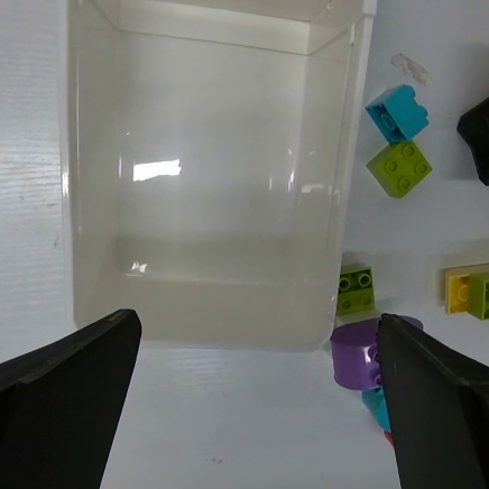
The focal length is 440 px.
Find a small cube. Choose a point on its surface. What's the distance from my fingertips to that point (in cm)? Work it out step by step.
Where the fingertips would meet: at (252, 322), depth ≈ 14.9 cm
Small cube: at (400, 165), depth ≈ 31.1 cm
Forward = object depth - fingertip depth = 31.1 - 14.9 = 16.2 cm
Right of the fingertips ≈ 9.8 cm
Down from the fingertips ≈ -9.3 cm
Distance = sqrt(forward^2 + right^2 + down^2) = sqrt(16.2^2 + 9.8^2 + (-9.3)^2) = 21.1 cm
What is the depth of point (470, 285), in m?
0.336
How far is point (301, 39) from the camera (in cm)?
29.6
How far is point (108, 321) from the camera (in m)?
0.130
